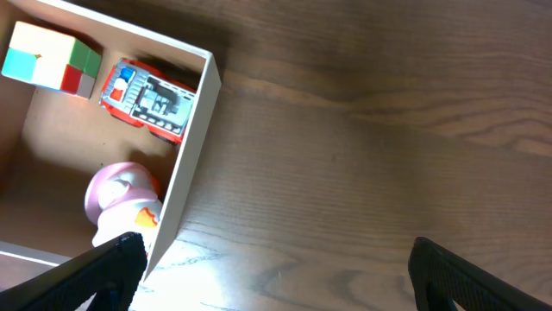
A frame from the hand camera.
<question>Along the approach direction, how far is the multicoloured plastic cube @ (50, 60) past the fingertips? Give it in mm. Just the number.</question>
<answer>181</answer>
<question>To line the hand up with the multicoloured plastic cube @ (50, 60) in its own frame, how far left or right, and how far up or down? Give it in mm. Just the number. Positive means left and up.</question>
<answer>197, 45</answer>
